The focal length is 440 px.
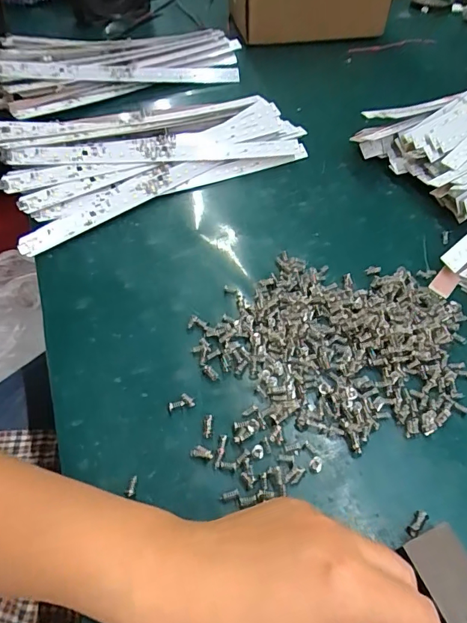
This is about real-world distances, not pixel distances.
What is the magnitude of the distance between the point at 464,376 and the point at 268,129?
1.056ft

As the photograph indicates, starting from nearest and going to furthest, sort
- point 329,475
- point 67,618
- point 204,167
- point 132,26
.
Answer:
point 329,475, point 67,618, point 204,167, point 132,26

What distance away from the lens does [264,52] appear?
652 mm

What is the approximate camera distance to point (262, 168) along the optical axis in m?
0.474

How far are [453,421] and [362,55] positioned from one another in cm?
56.2

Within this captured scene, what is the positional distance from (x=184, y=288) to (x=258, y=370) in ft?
0.320

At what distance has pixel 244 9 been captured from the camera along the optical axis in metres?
0.614

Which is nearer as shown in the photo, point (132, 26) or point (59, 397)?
point (59, 397)

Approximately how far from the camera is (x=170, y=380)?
0.320 m

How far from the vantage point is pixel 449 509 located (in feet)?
0.891

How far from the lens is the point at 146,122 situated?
1.534 feet

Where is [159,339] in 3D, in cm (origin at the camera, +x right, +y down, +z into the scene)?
(-5.6, 2.1, 34.2)

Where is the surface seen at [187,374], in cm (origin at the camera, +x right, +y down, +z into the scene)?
(-3.3, 4.6, 32.4)

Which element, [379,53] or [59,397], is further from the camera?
[379,53]

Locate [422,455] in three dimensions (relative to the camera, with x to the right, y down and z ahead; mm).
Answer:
(125, 95, 291)

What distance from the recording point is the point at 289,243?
40.6cm

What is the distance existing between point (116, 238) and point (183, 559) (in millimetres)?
287

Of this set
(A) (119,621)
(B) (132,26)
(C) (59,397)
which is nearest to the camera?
(A) (119,621)

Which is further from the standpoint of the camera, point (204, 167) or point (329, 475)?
point (204, 167)

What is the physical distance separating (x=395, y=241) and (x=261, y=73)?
36.3cm

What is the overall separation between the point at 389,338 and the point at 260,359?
3.86 inches

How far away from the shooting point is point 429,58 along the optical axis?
627 millimetres

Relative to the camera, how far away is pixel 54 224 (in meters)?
0.395
